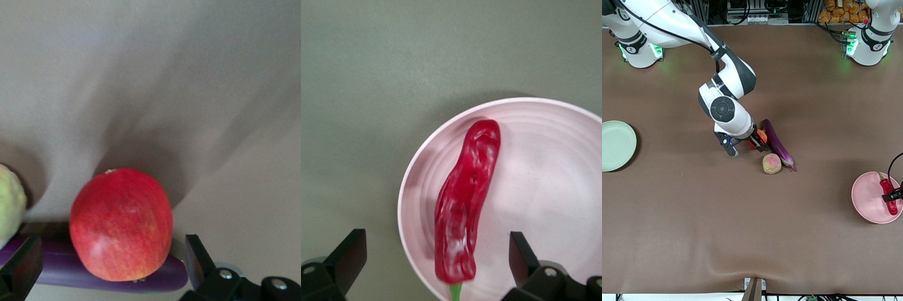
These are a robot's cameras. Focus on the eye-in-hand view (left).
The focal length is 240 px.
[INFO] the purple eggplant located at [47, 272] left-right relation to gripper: left
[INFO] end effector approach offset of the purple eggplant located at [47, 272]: 28 millimeters
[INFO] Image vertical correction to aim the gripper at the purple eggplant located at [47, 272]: down
